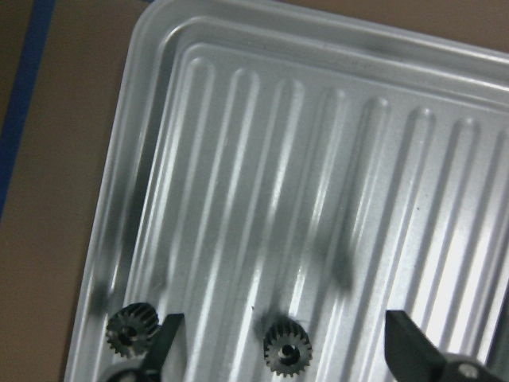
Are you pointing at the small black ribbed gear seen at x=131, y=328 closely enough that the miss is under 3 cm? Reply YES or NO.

NO

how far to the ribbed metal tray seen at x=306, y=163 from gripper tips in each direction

1.1 cm to the right, then 7.1 cm up, then 1.2 cm forward

